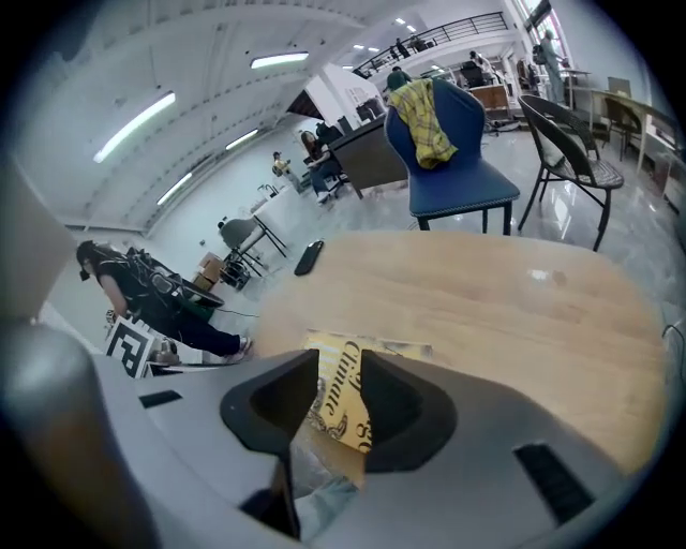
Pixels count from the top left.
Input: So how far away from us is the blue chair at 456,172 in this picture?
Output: 0.52 metres
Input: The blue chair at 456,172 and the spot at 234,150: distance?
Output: 5.57 metres
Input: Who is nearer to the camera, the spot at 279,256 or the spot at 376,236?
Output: the spot at 376,236
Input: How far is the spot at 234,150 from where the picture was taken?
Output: 3.48 metres
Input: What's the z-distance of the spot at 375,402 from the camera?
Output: 0.09 metres
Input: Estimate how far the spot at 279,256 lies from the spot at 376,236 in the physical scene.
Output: 1.93 metres
